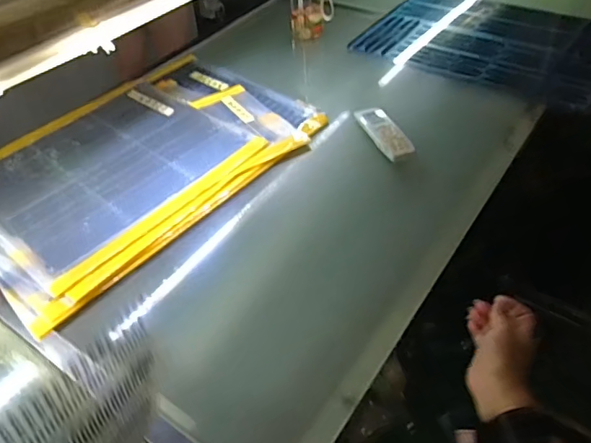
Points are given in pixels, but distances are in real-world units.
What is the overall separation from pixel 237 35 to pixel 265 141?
45.0cm

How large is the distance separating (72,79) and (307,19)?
0.893m

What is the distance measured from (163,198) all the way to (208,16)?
1792 millimetres

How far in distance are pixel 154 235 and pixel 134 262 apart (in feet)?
0.175

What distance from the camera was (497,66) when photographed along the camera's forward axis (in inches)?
41.93

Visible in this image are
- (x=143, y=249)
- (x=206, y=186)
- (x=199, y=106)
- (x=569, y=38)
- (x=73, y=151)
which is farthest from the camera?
(x=569, y=38)

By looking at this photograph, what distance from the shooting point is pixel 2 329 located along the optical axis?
2.143 ft

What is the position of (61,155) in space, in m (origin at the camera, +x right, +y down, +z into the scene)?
(-0.426, -0.120, 0.906)

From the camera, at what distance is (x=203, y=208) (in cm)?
80.0

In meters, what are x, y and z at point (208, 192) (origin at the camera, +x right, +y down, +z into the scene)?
(-0.141, -0.048, 0.818)

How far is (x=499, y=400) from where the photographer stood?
0.509 m

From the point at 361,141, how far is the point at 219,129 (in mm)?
263

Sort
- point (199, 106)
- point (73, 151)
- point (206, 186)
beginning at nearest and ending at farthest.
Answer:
point (206, 186), point (73, 151), point (199, 106)

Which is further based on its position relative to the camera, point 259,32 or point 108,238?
point 259,32

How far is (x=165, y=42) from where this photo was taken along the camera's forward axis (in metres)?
1.710

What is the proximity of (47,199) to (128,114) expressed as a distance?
0.259m

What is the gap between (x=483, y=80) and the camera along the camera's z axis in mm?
1077

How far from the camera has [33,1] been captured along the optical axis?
25.03 inches

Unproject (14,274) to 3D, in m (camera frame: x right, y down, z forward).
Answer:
(-0.406, 0.076, 0.715)

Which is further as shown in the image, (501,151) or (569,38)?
(569,38)

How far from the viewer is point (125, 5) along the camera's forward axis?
706 mm

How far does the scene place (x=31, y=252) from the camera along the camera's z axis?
744 millimetres

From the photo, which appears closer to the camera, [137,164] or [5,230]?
[5,230]
